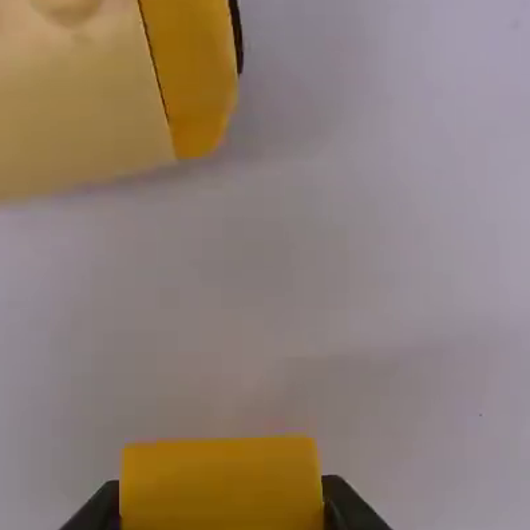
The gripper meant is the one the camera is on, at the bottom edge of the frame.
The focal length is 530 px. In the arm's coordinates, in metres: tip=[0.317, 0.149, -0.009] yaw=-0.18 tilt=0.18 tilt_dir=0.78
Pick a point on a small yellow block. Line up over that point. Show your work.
Small yellow block: pixel (221, 511)
Spot straight below the gripper: (226, 507)
Gap right in the picture ≈ -0.002 m
Gap up in the picture ≈ 0.008 m
Picture right, in the arm's axes = (cos(yaw), sin(yaw)) = (cos(-0.18), sin(-0.18)) = (0.984, -0.179)
Picture up, in the arm's axes = (-sin(yaw), cos(yaw)) = (0.179, 0.984)
Move = gap right × picture right + gap up × picture up = -0.002 × (0.984, -0.179) + 0.008 × (0.179, 0.984) = (-0.001, 0.008) m
New position = tip + move = (0.317, 0.149) + (-0.001, 0.008) = (0.316, 0.157) m
Length of the move = √((-0.001)² + 0.008²) = 0.008 m
Lined up before moving (within 0.02 m)? 0.008 < 0.02, so yes
